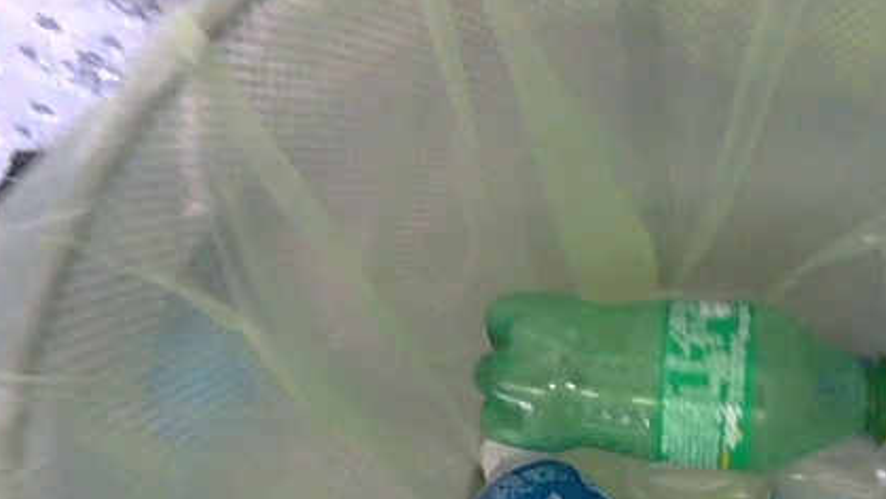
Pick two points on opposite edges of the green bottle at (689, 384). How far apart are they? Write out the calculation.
Real size: about 5.7 cm
Endpoints: (682, 463), (697, 301)
Apparent size = sqrt((697 - 682)^2 + (463 - 301)^2) = 163 px
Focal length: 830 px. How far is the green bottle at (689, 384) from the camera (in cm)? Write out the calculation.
Depth = focal length * real size / apparent size = 830 * 5.7 / 163 = 29.0 cm
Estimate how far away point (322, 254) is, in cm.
22.5
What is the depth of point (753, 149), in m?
0.270
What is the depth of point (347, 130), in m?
0.215
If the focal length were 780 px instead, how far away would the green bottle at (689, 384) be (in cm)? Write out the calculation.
Depth = focal length * real size / apparent size = 780 * 5.7 / 163 = 27.3 cm
